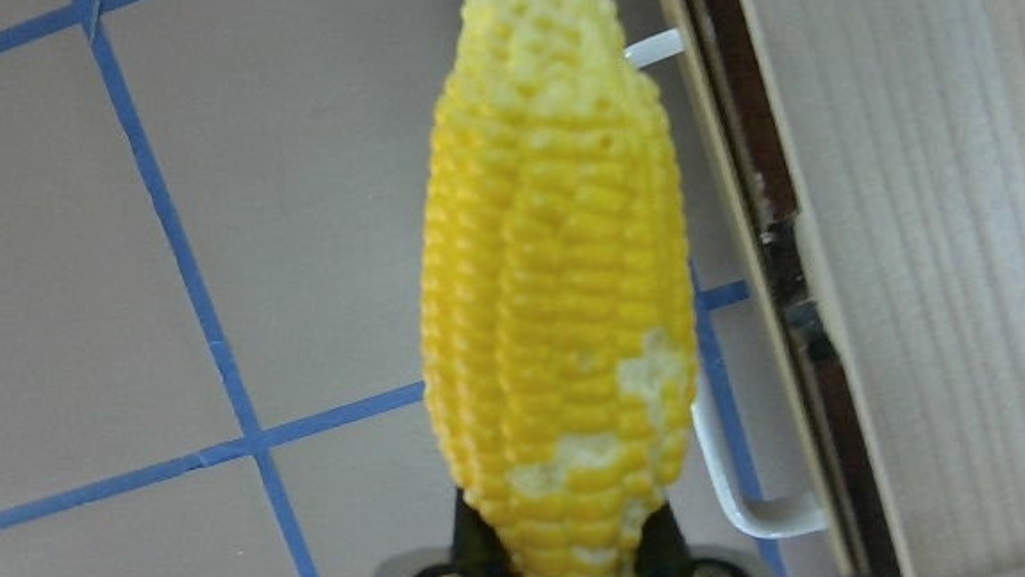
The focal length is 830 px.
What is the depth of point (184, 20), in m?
0.408
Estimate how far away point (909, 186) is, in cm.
27.6
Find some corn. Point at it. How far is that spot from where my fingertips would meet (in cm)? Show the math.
Where the fingertips would meet: at (554, 512), depth ≈ 16.0 cm
Corn: at (559, 338), depth ≈ 11.5 cm
Forward = object depth − fingertip depth = 11.5 − 16.0 = -4.5 cm
Right of the fingertips ≈ -0.3 cm
Down from the fingertips ≈ -4.0 cm
Total distance = √(forward² + right² + down²) = √((-4.5)² + (-0.3)² + (-4.0)²) = 6.0 cm
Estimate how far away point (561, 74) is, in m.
0.116
